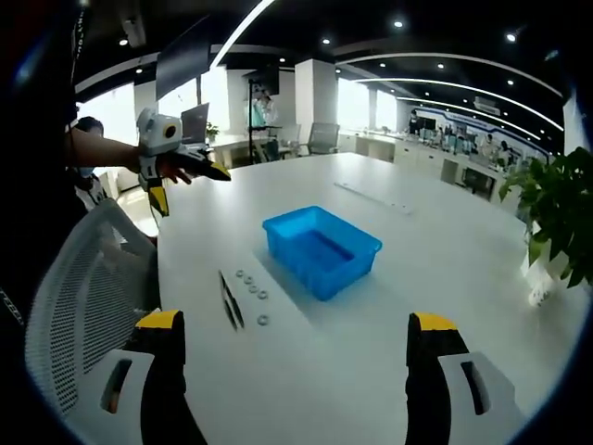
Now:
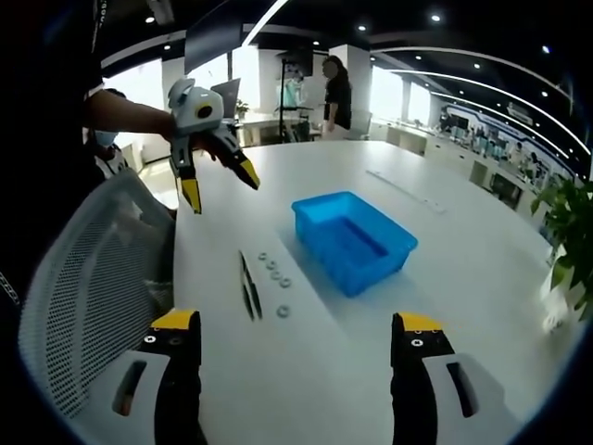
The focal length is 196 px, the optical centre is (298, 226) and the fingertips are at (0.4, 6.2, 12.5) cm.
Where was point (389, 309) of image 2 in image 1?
[363, 308]
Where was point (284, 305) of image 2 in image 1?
[264, 314]
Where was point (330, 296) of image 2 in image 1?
[304, 302]
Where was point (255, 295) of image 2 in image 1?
[236, 308]
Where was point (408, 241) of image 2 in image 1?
[373, 244]
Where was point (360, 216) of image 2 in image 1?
[328, 227]
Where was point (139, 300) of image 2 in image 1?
[130, 323]
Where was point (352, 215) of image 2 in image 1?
[321, 227]
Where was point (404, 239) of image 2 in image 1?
[369, 243]
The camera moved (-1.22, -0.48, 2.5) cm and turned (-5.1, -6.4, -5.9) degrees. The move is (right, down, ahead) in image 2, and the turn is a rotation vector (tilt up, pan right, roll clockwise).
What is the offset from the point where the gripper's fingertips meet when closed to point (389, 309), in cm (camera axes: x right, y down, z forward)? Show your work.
Same point in image 1: (363, 308)
Lens distortion: too large to triangulate
Depth ≈ 20.8 cm
Right of the camera ≈ 11.2 cm
Down from the camera ≈ 10.2 cm
Offset = (right, down, depth) − fingertips = (11.2, 10.2, 20.8) − (0.4, 6.2, 12.5) = (10.8, 4.0, 8.3) cm
Would the fingertips close on that exact spot? no
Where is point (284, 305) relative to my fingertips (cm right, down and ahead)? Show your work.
Same point in image 1: (264, 314)
Lens distortion: too large to triangulate
Depth ≈ 21.6 cm
Right of the camera ≈ -1.6 cm
Down from the camera ≈ 9.2 cm
Offset = (right, down, depth) − fingertips = (-1.6, 9.2, 21.6) − (0.4, 6.2, 12.5) = (-2.0, 3.0, 9.1) cm
Would the fingertips close on that exact spot? no
